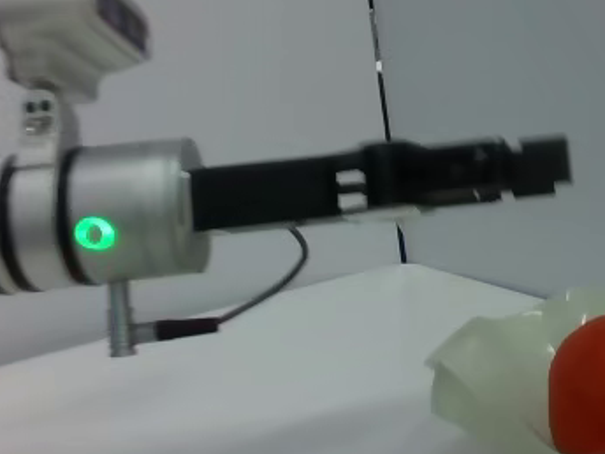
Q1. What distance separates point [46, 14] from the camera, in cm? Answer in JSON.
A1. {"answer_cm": 43.5}

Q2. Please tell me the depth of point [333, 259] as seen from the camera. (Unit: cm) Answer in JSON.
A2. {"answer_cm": 93.9}

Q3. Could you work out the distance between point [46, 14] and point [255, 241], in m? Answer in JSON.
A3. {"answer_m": 0.494}

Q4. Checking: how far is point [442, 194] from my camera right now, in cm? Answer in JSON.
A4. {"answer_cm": 43.6}

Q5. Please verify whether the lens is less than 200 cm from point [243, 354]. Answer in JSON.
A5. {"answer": true}

